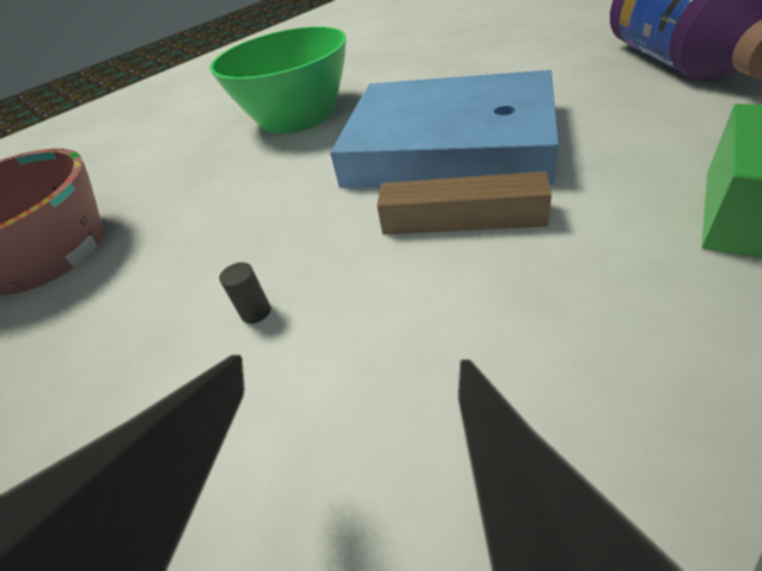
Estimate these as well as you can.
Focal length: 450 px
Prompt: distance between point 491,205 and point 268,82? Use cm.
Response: 18.3

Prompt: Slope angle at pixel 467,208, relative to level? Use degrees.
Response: 90

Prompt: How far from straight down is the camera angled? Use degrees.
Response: 46

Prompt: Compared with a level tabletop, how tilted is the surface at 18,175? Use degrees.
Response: 75

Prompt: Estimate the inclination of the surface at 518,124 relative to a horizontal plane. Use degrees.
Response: 0

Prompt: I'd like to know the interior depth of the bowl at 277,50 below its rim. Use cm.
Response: 4.6

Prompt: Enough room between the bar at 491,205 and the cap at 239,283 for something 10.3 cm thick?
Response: No.

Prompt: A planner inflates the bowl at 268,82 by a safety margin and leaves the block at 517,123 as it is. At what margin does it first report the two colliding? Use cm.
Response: 2.4

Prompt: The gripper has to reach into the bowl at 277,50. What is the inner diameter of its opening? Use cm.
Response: 9.9

